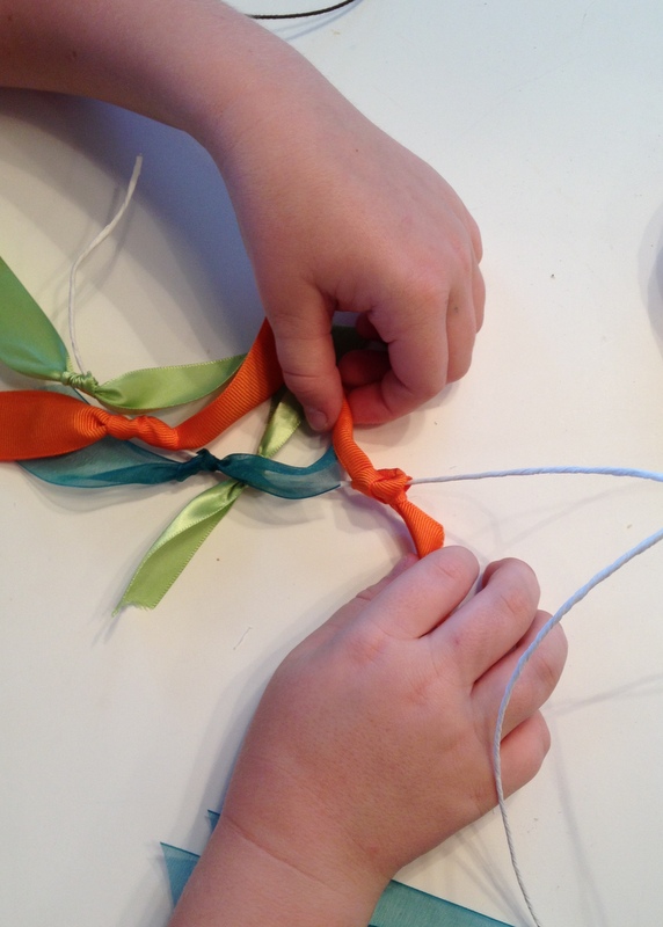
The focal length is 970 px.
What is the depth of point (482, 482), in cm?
24.1
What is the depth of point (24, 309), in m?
0.239
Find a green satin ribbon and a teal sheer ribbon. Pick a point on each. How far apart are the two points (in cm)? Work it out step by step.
Green satin ribbon: pixel (202, 519), depth ≈ 23.1 cm
Teal sheer ribbon: pixel (165, 468), depth ≈ 23.5 cm
Difference in the image plane ≈ 1.6 cm
Depth difference = 23.5 - 23.1 = 0.4 cm
Total distance = √(difference in the image plane² + depth difference²) = √(1.6² + 0.4²) = 1.6 cm
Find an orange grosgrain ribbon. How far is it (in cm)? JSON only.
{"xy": [384, 486], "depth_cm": 22.8}
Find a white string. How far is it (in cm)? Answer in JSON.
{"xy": [89, 252], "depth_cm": 24.9}
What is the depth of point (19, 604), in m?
0.229
